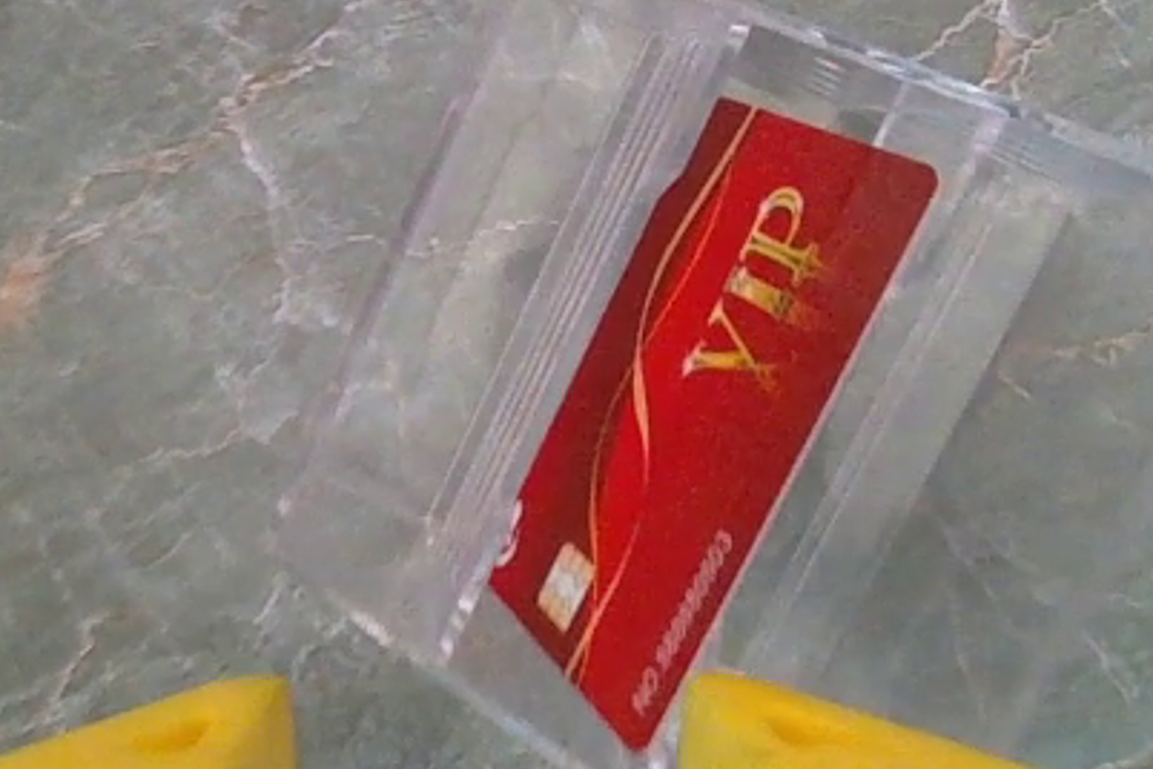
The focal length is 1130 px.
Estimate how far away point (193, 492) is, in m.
0.228
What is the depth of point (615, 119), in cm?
20.1
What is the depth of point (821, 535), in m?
0.196
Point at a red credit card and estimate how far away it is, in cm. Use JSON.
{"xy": [767, 256], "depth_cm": 15.3}
